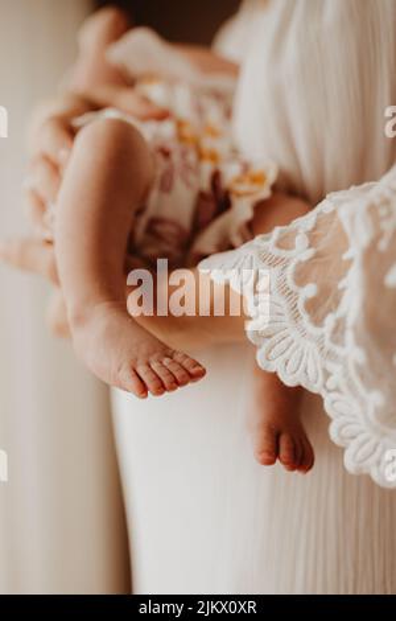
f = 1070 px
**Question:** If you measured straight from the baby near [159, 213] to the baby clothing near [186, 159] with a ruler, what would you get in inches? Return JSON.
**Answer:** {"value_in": 1.9}

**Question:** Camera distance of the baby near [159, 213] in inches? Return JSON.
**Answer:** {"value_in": 25.8}

